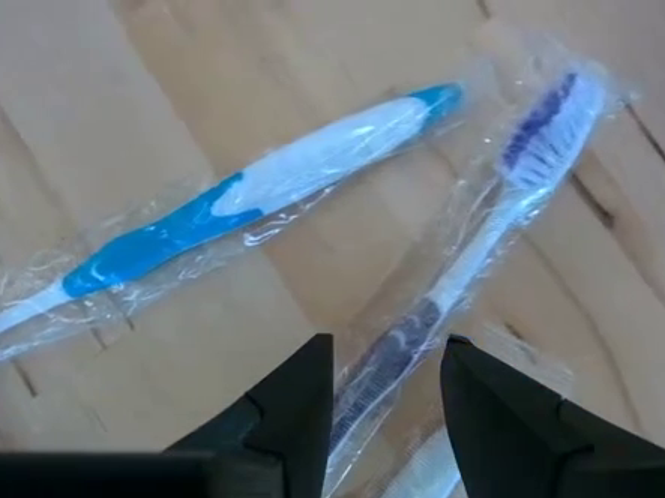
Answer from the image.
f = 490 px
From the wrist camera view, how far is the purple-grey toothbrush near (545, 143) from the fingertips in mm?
About 61 millimetres
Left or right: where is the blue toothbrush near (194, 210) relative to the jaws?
Left
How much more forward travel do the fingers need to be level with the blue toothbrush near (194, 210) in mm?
About 32 millimetres
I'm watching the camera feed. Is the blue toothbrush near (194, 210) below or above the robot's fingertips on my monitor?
Above
